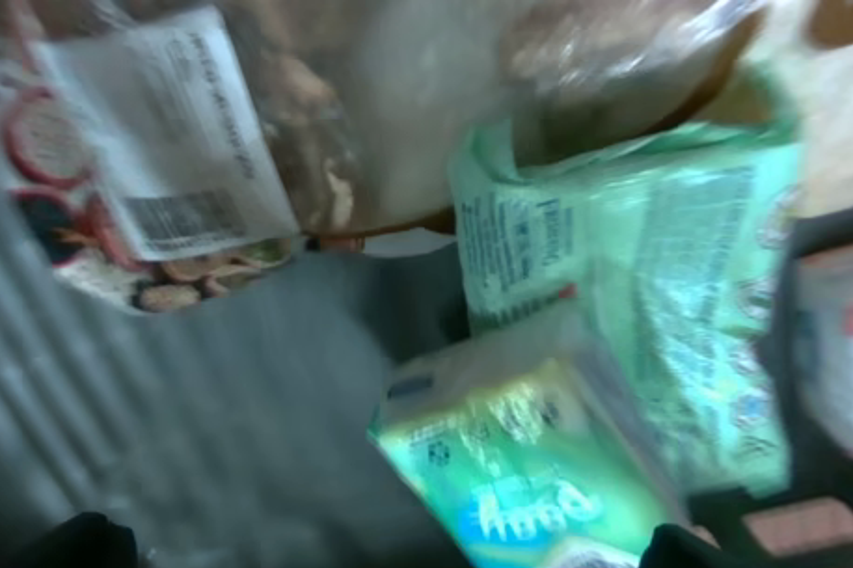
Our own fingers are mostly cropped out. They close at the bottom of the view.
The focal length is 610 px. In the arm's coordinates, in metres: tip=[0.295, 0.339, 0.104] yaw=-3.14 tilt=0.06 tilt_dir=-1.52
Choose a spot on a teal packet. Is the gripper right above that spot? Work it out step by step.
Teal packet: pixel (511, 431)
Where the gripper would land: (378, 414)
Offset right in the picture ≈ 0.028 m
Offset up in the picture ≈ 0.002 m
Picture right, in the arm's axes = (cos(yaw), sin(yaw)) = (cos(-3.14), sin(-3.14)) = (-1.000, -0.002)
Picture up, in the arm's axes = (-sin(yaw), cos(yaw)) = (0.002, -1.000)
Move = offset right × picture right + offset up × picture up = 0.028 × (-1.000, -0.002) + 0.002 × (0.002, -1.000) = (-0.028, -0.002) m
New position = tip + move = (0.295, 0.339) + (-0.028, -0.002) = (0.267, 0.337) m
Distance to move = √((-0.028)² + (-0.002)²) = 0.028 m
Lined up (within 0.02 m)? 0.028 ≥ 0.02, so no
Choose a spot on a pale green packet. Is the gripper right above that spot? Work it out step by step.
Pale green packet: pixel (647, 224)
Where the gripper would land: (378, 414)
Offset right in the picture ≈ 0.054 m
Offset up in the picture ≈ 0.043 m
Picture right, in the arm's axes = (cos(yaw), sin(yaw)) = (cos(-3.14), sin(-3.14)) = (-1.000, -0.002)
Picture up, in the arm's axes = (-sin(yaw), cos(yaw)) = (0.002, -1.000)
Move = offset right × picture right + offset up × picture up = 0.054 × (-1.000, -0.002) + 0.043 × (0.002, -1.000) = (-0.054, -0.043) m
New position = tip + move = (0.295, 0.339) + (-0.054, -0.043) = (0.241, 0.296) m
Distance to move = √((-0.054)² + (-0.043)²) = 0.069 m
Lined up (within 0.02 m)? 0.069 ≥ 0.02, so no
